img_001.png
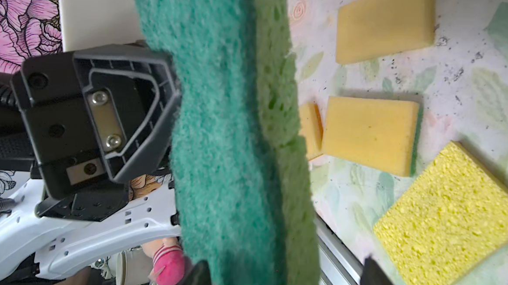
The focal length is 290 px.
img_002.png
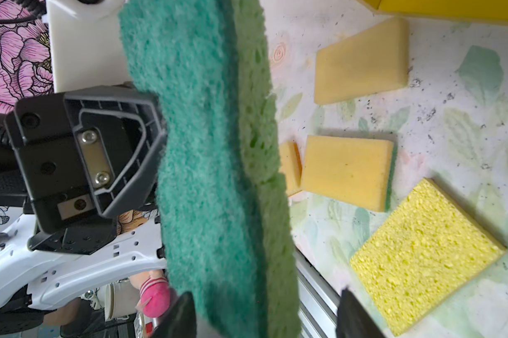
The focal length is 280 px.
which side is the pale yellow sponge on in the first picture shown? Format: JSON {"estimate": "right"}
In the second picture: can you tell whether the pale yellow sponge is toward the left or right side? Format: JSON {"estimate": "right"}
